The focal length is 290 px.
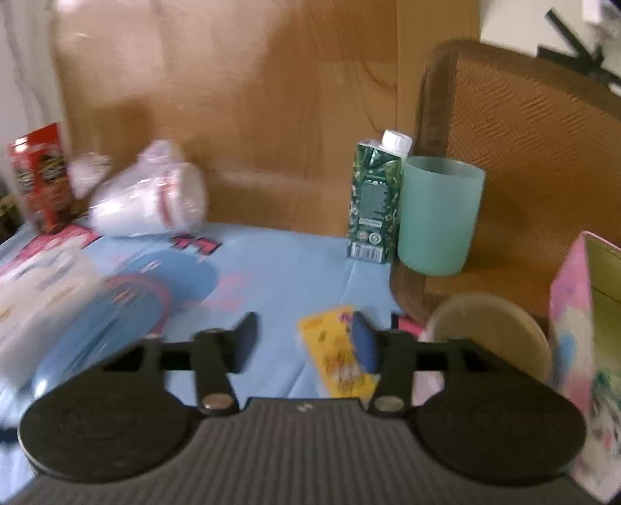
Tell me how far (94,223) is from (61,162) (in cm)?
19.0

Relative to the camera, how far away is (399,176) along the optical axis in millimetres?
248

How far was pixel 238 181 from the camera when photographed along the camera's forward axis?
0.392m

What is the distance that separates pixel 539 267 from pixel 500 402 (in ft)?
1.075

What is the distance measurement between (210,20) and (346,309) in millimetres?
363

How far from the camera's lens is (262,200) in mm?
390

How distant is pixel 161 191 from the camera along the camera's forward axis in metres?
0.295

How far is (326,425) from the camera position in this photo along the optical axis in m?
0.048

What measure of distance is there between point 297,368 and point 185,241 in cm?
20.1

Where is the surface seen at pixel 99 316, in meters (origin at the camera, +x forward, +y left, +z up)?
(0.182, 0.160, -0.054)

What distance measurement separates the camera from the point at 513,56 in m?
0.178

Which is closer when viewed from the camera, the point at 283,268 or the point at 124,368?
the point at 124,368

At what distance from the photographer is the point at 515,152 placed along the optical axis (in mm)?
230

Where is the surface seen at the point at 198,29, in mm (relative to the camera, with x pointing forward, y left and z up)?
(274, 133, 280)

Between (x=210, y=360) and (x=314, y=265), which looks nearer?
(x=210, y=360)

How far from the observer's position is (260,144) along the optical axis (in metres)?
0.354

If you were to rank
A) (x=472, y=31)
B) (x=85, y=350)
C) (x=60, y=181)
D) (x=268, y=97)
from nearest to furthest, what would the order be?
(x=85, y=350), (x=472, y=31), (x=268, y=97), (x=60, y=181)
